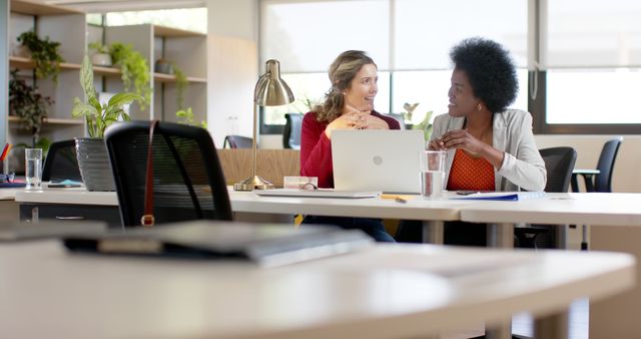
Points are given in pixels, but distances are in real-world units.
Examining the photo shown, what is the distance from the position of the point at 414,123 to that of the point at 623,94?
5.83 ft

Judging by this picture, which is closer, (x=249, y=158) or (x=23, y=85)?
(x=249, y=158)

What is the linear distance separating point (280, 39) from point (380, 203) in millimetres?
6731

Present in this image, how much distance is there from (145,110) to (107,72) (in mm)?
611

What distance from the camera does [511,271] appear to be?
0.86 meters

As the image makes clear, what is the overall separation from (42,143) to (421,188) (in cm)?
448

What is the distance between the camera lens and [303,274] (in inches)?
33.0

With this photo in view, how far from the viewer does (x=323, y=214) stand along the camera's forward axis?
2.39m

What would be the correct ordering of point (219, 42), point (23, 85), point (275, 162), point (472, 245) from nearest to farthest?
point (472, 245) → point (275, 162) → point (23, 85) → point (219, 42)

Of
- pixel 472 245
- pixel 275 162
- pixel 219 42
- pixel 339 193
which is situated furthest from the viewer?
pixel 219 42

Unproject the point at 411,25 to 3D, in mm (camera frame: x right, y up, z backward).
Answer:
(805, 1277, -8469)

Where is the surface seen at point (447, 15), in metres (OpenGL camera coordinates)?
(1.10, 1.34, -8.30)

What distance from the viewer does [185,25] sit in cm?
942

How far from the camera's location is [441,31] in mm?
8320

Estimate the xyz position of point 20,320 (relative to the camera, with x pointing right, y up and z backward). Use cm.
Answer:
(-21, -10, -65)

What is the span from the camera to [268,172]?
4578 millimetres

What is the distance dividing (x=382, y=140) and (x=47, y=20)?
4751 mm

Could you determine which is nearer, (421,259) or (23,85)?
(421,259)

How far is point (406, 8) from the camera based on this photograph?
8500mm

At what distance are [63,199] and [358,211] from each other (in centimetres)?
102

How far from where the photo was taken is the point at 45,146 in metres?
6.65

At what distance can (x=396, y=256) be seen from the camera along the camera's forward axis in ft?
3.24

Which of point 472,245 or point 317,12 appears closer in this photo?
point 472,245
